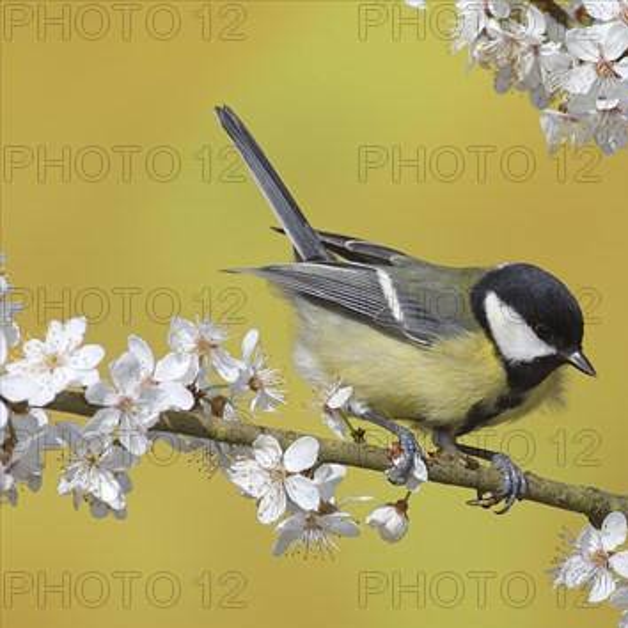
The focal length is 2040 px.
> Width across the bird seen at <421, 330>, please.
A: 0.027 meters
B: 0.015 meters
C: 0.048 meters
C
